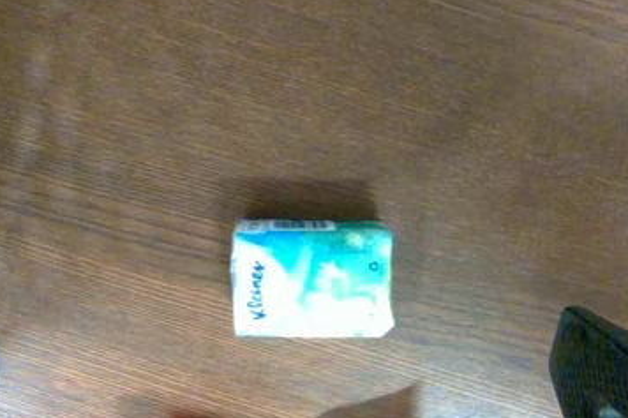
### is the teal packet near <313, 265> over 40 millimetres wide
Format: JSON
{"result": true}

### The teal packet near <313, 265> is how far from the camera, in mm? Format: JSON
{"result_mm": 265}

